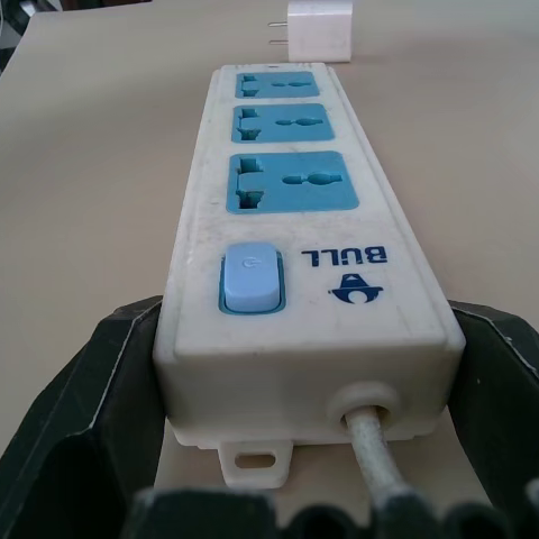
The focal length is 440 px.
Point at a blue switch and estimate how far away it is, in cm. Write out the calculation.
Location: (249, 281)
Edges: (221, 278), (283, 278)
Span in the image = 283 - 221 = 62 px
Actual span ≈ 1.2 cm
Depth = focal length × actual span / span in the image = 440 × 1.2 / 62 = 8.5 cm
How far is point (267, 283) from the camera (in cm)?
8.3
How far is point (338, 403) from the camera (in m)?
0.080
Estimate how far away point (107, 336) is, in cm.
7.4
